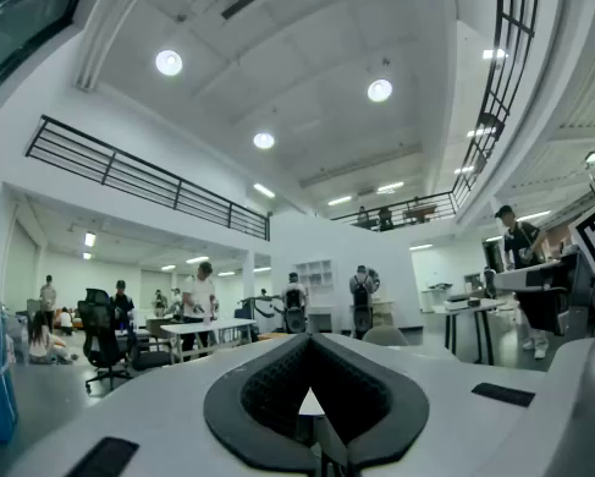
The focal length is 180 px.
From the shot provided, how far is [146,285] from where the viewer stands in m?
6.290

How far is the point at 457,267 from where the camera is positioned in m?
4.958

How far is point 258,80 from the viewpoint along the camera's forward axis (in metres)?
3.889

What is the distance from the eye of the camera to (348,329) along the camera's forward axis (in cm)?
403.1

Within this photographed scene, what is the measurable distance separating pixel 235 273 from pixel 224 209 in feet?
13.709

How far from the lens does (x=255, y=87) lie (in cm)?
408.5

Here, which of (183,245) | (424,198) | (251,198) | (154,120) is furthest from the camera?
(251,198)

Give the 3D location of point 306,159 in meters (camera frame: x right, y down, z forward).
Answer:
(0.322, -3.121, 6.988)

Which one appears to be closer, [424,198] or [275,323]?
[275,323]

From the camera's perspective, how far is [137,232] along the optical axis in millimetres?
3412

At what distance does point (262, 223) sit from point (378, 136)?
5122 millimetres

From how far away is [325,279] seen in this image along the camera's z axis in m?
4.576

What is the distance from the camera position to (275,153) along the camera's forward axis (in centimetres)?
658.6

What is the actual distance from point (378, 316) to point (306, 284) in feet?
6.548

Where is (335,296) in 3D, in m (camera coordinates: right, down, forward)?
(0.925, 1.429, 4.351)

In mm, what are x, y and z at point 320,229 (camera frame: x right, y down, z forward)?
(646, -257, 5097)

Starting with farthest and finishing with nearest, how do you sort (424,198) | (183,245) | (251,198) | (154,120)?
(251,198) > (424,198) > (183,245) > (154,120)

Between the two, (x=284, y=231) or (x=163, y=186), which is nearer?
(x=163, y=186)

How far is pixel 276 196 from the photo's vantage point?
25.179 feet

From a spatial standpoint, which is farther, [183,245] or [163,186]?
[183,245]

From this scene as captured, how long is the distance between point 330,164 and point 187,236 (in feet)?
19.759

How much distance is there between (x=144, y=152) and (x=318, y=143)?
17.306 feet

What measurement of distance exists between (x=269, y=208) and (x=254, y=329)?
5812 mm
